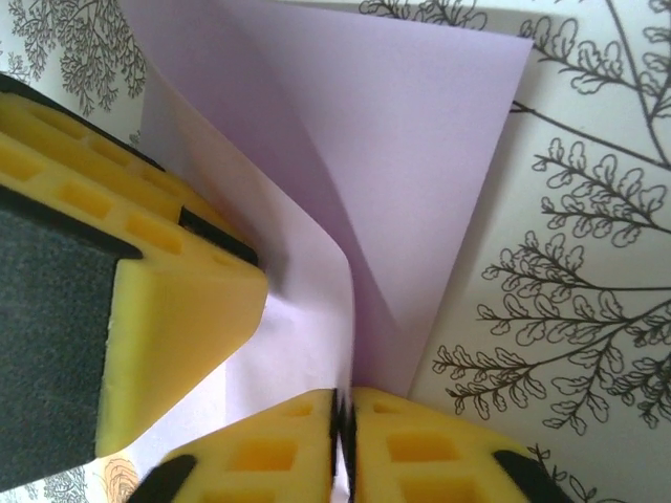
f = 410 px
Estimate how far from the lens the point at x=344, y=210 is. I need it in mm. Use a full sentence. The point at x=344, y=210 sits 85 millimeters from the camera.
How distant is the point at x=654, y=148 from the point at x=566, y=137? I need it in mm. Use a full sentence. Between the point at x=566, y=137 and the point at x=654, y=148, the distance is 12 millimeters.
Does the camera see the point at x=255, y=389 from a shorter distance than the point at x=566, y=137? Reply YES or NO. NO
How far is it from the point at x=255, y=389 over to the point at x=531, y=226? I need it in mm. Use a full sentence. Measured point to point, the point at x=255, y=389 and the point at x=531, y=226 are 78 millimeters apart.
